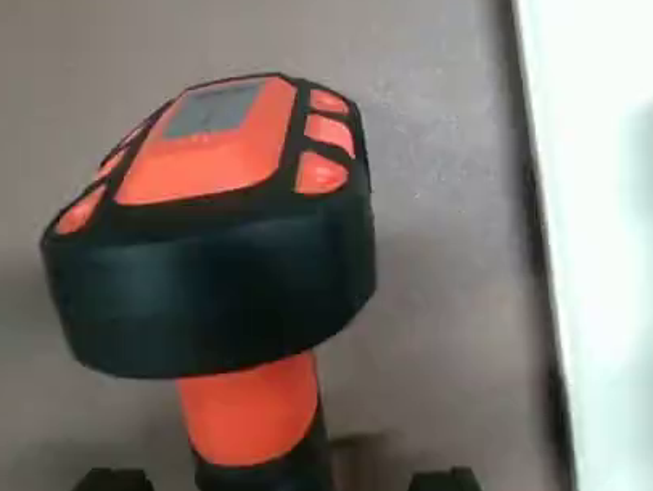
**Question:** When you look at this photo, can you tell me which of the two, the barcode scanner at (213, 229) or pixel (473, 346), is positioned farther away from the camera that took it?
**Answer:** pixel (473, 346)

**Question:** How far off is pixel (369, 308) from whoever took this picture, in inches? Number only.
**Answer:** 7.9

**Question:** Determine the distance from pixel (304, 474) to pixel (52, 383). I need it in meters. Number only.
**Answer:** 0.121

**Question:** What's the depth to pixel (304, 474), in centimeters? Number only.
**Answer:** 12.6

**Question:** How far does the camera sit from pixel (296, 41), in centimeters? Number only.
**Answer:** 19.7

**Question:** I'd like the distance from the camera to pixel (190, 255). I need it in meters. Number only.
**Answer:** 0.104

